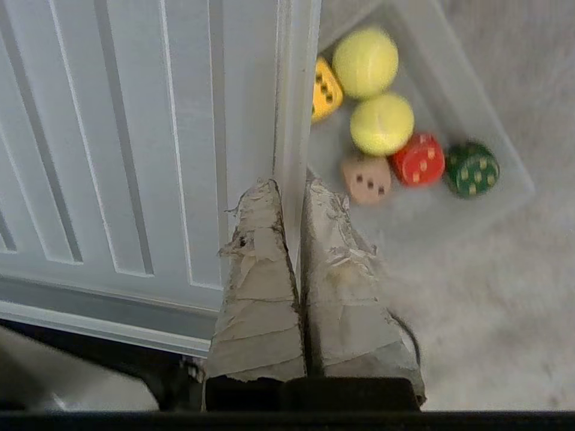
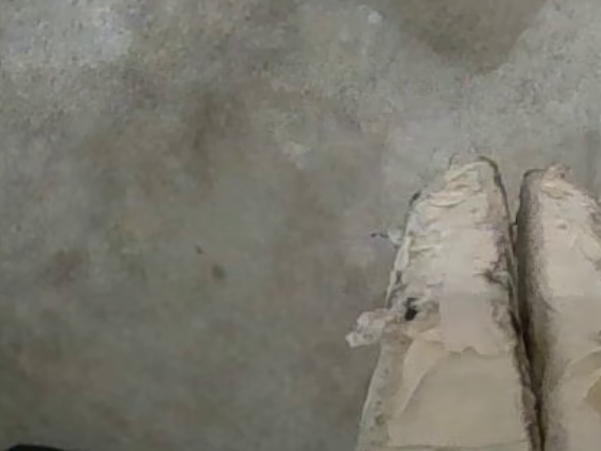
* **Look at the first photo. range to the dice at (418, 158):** 0.42 metres.
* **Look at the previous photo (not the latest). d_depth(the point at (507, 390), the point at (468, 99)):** 0.23 metres.
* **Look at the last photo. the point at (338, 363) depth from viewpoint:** 0.50 metres.
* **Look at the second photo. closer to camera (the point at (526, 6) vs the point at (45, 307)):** The point at (526, 6).
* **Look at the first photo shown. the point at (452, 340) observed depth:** 0.60 metres.
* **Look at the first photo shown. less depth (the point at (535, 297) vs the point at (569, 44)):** The point at (569, 44).
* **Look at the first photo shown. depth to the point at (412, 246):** 0.53 metres.
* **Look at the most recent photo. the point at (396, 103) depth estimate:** 0.46 metres.
